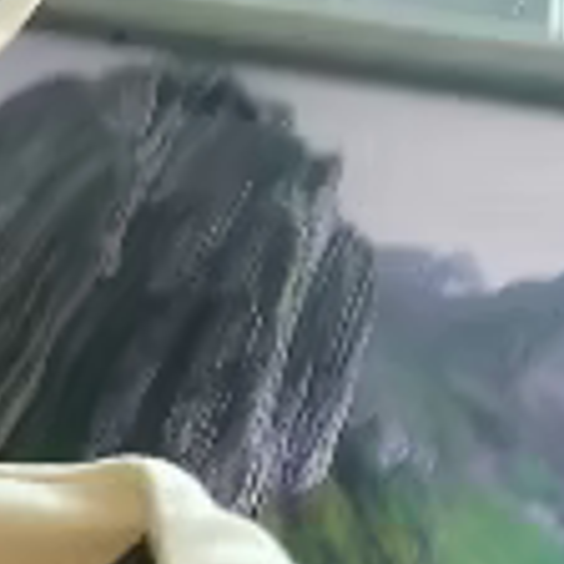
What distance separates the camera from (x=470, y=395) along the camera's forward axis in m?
0.840

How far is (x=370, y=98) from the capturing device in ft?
3.579

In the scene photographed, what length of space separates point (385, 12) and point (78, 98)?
305 millimetres

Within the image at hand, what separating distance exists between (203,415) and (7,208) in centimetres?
30.3

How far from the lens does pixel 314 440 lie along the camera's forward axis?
0.815m

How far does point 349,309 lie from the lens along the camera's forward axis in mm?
906

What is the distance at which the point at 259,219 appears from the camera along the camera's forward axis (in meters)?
0.987

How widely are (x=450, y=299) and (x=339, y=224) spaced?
0.122 m

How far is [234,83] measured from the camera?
1120 mm

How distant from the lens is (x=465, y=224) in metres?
0.967

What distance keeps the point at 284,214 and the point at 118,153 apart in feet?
0.578

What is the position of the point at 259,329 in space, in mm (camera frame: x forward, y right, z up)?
(895, -17, -37)

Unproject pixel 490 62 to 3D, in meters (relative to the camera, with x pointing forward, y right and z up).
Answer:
(1.109, 0.186, 0.195)

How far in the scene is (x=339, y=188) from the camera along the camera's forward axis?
100.8cm

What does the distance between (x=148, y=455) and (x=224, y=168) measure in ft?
1.049

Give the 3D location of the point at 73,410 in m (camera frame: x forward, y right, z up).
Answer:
(0.844, -0.154, -0.094)

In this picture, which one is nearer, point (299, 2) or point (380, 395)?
point (380, 395)

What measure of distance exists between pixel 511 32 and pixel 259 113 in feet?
0.804

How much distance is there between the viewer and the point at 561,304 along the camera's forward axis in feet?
2.951
